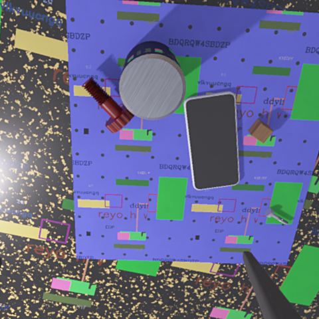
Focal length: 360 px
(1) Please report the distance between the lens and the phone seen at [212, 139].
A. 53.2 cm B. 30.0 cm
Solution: A
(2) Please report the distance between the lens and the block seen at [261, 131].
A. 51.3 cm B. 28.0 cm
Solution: A
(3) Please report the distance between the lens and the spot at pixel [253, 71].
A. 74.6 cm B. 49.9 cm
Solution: B
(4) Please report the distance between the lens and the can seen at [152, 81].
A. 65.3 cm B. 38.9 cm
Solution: B
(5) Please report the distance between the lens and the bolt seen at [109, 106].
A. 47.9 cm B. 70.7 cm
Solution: A
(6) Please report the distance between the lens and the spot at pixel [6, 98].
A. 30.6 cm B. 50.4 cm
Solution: B
